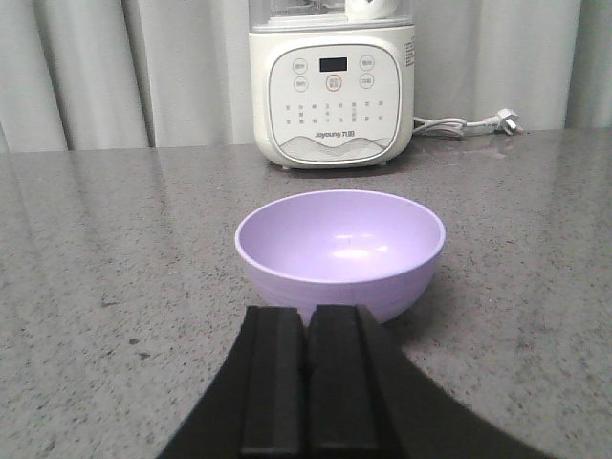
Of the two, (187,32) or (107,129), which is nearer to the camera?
(187,32)

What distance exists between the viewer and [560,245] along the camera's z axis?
396 mm

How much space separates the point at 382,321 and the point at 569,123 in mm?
624

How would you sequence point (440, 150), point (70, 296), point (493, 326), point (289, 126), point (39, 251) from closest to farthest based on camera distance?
point (493, 326)
point (70, 296)
point (39, 251)
point (289, 126)
point (440, 150)

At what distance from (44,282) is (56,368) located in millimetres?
120

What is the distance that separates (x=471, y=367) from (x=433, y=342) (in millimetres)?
28

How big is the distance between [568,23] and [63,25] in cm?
73.6

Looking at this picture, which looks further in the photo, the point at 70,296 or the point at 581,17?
the point at 581,17

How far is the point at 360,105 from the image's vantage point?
0.54 m

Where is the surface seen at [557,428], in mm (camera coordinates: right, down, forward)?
(121, 103, 229)

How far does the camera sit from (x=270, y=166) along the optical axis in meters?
0.64

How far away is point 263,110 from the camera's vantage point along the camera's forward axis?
563mm

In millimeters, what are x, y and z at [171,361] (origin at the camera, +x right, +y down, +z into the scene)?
(-81, 89, 288)

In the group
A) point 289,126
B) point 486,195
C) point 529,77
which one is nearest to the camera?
point 486,195

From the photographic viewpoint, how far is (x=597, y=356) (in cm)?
27.4

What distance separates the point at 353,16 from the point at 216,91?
0.27 metres

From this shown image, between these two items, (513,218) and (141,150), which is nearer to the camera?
(513,218)

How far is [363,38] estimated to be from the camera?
51.6cm

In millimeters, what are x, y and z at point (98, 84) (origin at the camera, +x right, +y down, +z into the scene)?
(-319, -200, 731)

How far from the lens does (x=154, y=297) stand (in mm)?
355

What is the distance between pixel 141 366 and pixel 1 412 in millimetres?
74

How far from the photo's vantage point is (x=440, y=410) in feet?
0.24

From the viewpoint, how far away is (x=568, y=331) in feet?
0.97
